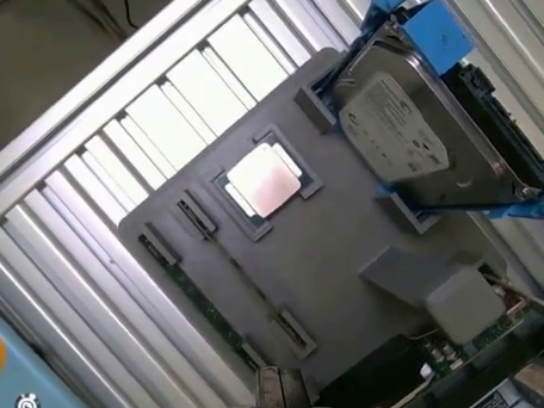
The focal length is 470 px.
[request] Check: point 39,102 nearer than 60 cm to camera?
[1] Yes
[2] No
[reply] 2
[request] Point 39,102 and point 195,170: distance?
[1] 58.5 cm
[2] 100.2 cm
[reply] 2
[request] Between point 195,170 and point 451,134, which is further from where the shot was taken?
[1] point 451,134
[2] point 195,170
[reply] 2
